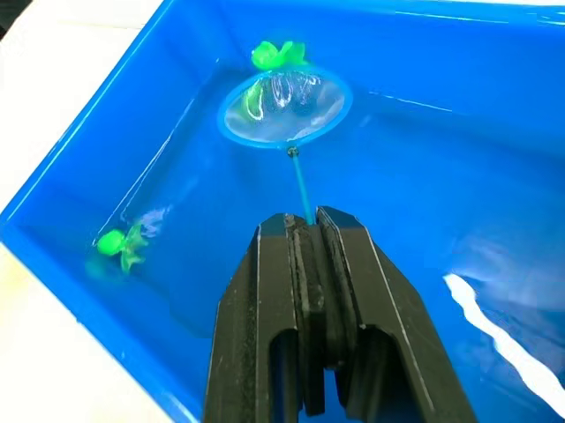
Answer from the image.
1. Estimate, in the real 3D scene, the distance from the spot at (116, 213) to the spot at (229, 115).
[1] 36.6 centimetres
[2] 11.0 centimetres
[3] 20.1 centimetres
[2] 11.0 centimetres
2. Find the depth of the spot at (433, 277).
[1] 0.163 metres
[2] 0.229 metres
[1] 0.163 metres
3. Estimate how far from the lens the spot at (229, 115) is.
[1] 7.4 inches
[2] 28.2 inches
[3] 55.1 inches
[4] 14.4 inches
[1] 7.4 inches
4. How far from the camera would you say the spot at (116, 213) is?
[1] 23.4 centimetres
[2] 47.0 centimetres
[1] 23.4 centimetres
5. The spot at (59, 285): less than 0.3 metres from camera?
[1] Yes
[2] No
[1] Yes
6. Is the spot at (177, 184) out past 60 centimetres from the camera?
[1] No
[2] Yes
[1] No
